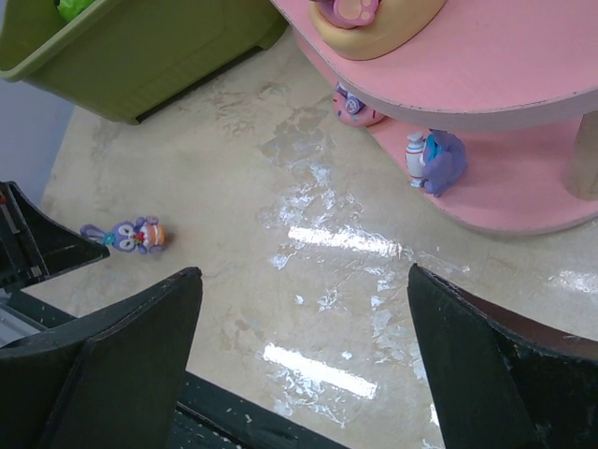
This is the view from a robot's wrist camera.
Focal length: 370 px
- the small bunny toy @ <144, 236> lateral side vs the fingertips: left
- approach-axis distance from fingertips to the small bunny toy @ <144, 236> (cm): 19.6
